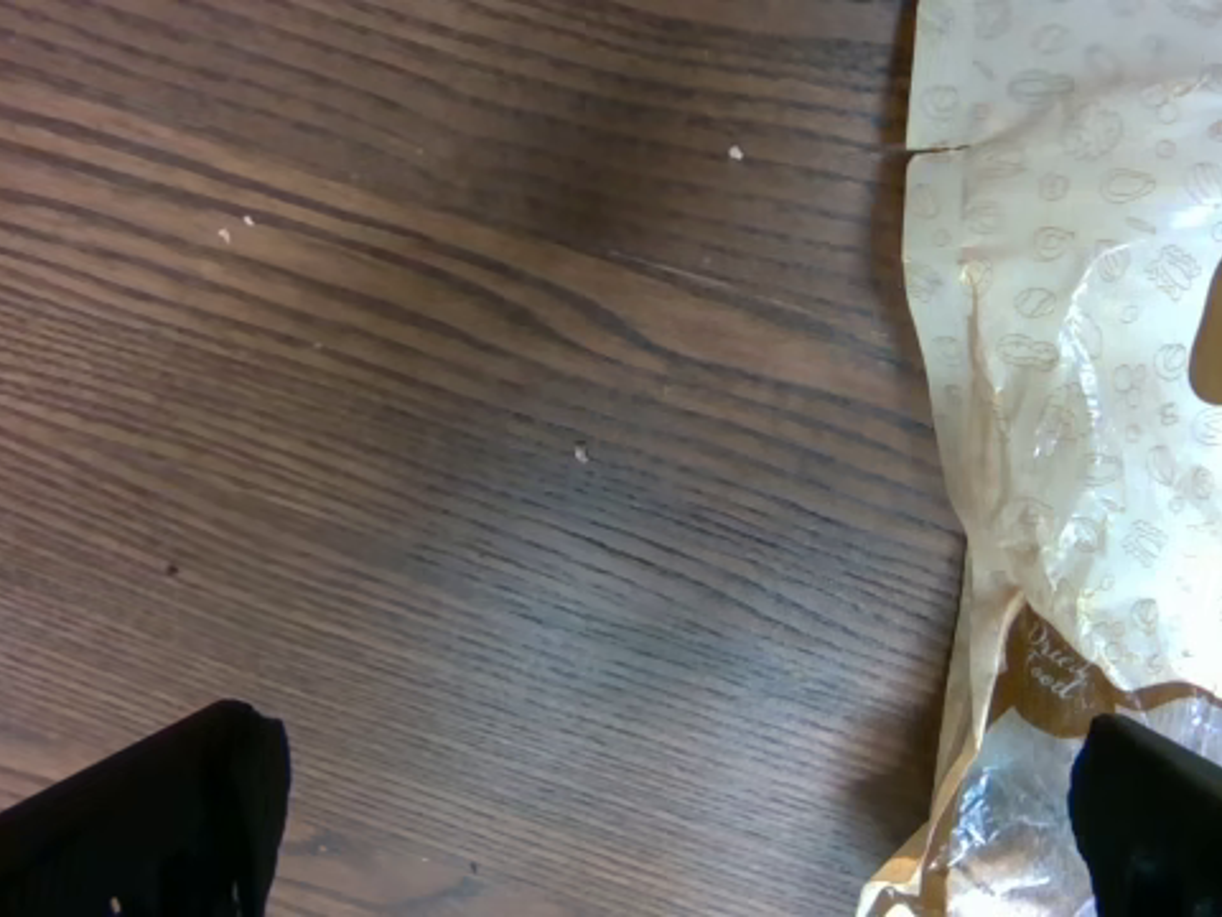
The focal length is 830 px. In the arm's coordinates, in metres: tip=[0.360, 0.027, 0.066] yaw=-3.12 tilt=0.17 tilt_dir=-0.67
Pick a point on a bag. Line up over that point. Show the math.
Bag: at (1177, 383)
Going straight down, the gripper lands at: (715, 504)
Gap right in the image ≈ 0.068 m
Gap up in the image ≈ 0.035 m
Image right, in the arm's axes = (cos(yaw), sin(yaw)) = (cos(-3.12), sin(-3.12)) = (-1.000, -0.022)
Image up, in the arm's axes = (-sin(yaw), cos(yaw)) = (0.022, -1.000)
Move = gap right × image right + gap up × image up = 0.068 × (-1.000, -0.022) + 0.035 × (0.022, -1.000) = (-0.067, -0.036) m
New position = tip + move = (0.360, 0.027) + (-0.067, -0.036) = (0.293, -0.009) m
Length of the move = √((-0.067)² + (-0.036)²) = 0.076 m
Lined up already (within 0.02 m)? 0.076 ≥ 0.02, so no
